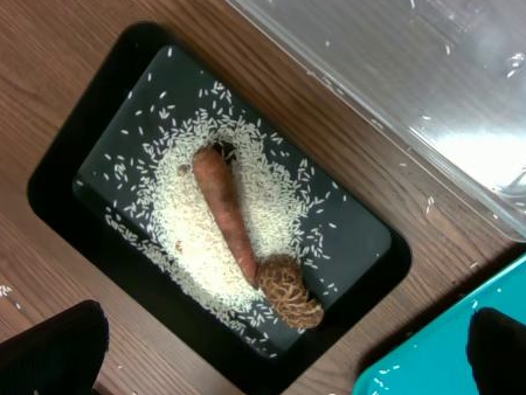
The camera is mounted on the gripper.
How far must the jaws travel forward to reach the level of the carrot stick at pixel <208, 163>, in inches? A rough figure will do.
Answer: Approximately 8 in.
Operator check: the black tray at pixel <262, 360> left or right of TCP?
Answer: The answer is left.
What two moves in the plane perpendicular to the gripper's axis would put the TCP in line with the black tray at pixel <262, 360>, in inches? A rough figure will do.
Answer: Go 1 in to the left and 9 in down.
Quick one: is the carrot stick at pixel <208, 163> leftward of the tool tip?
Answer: yep
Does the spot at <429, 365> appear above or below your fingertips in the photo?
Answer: In the photo, the spot at <429, 365> is below the fingertips.
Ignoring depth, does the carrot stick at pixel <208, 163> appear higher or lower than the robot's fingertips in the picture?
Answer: The carrot stick at pixel <208, 163> is higher in the picture.
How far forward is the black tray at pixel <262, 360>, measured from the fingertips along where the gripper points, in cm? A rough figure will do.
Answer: Still 17 cm.
